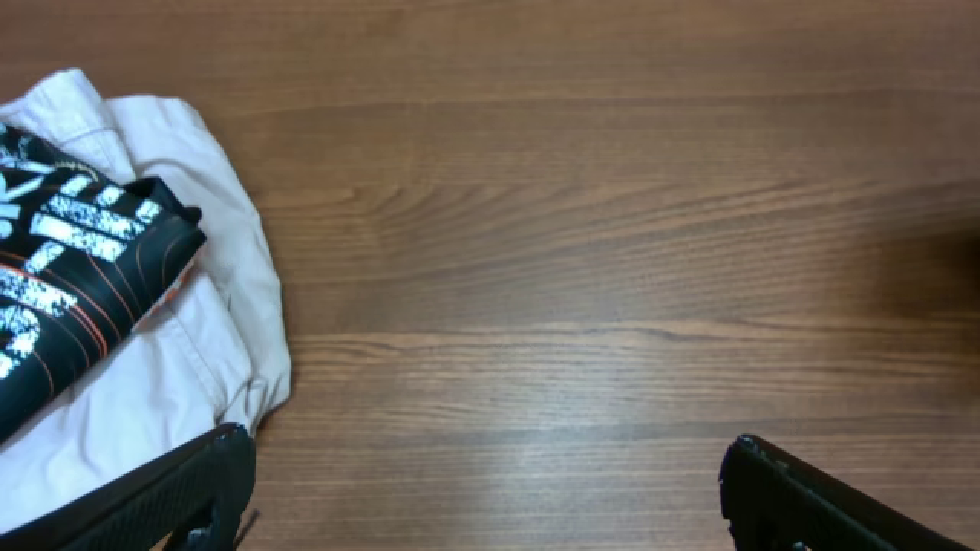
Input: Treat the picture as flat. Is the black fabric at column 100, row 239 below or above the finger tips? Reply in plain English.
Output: The black fabric at column 100, row 239 appears above the finger tips in the picture.
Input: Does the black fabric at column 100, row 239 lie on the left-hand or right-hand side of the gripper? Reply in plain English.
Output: Aligning the TCP with the black fabric at column 100, row 239 requires a shift to the left.
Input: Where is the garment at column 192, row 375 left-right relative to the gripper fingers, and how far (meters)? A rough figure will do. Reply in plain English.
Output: The sideways correction needed to align the end effector with the garment at column 192, row 375 is 0.17 meters left.
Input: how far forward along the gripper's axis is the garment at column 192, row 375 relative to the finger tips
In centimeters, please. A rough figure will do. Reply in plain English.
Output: The fingertips would come level with the garment at column 192, row 375 after a forward move of 15 centimeters.
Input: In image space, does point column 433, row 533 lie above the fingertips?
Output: No.
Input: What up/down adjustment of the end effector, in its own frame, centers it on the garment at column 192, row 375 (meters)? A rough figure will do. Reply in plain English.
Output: The up/down move of the end effector in its own frame that lines it up with the garment at column 192, row 375 is 0.10 meters down.
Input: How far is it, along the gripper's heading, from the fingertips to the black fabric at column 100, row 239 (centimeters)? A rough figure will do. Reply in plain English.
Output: The axial distance from the jaws to the black fabric at column 100, row 239 is 17 centimeters.
